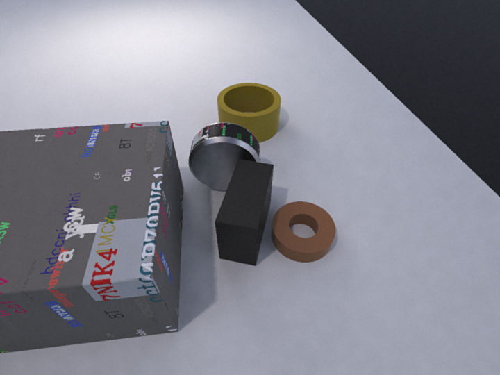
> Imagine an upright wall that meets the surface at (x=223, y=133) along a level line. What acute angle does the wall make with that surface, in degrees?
approximately 89 degrees
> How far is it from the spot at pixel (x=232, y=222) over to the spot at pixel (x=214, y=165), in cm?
approximately 10.2 cm
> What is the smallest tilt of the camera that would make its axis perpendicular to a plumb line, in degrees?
approximately 47 degrees
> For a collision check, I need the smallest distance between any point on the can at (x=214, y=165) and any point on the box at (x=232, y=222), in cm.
approximately 0.9 cm
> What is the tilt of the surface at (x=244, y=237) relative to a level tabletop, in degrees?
approximately 90 degrees
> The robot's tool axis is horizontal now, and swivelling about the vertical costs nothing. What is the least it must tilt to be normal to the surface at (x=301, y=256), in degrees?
approximately 0 degrees
